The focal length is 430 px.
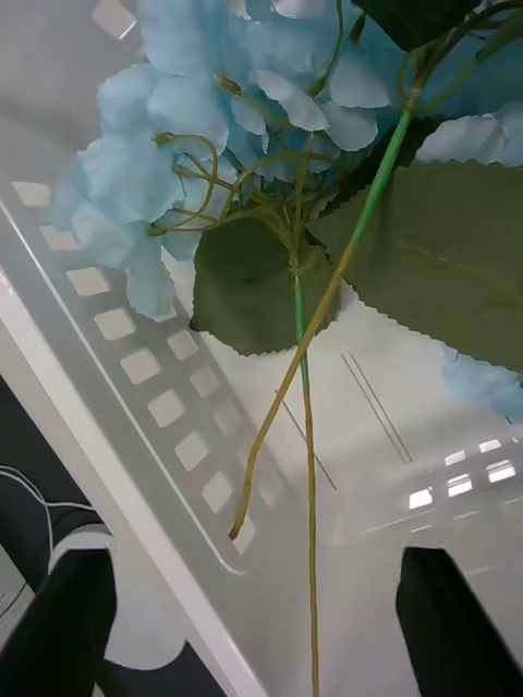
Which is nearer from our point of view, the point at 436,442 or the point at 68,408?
the point at 68,408

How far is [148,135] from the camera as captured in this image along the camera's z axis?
154 millimetres

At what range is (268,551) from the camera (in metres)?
0.231

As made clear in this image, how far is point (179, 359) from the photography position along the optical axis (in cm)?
24.4

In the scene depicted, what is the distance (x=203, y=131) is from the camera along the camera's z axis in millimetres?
150

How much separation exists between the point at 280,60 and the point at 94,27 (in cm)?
12.3

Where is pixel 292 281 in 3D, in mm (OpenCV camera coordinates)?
(18, -36, 231)

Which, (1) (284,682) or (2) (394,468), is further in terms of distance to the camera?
(2) (394,468)

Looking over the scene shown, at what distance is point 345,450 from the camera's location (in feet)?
0.851

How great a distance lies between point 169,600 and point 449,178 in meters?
0.358

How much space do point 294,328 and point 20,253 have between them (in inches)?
5.55

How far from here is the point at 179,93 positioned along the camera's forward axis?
0.145 metres

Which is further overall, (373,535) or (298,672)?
(373,535)

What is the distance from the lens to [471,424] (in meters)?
0.233

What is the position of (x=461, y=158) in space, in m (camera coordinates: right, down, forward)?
(0.069, -0.065, 0.145)

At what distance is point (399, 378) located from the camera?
9.43 inches

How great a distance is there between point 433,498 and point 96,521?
1365 mm

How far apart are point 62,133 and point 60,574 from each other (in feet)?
0.786

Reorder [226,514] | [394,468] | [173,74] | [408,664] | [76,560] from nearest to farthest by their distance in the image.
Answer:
[76,560], [173,74], [408,664], [226,514], [394,468]

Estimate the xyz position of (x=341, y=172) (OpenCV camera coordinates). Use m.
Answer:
(0.037, -0.079, 0.191)

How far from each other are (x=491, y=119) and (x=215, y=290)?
15.1 cm

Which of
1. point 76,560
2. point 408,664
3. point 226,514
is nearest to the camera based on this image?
point 76,560

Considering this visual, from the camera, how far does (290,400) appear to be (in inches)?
10.35
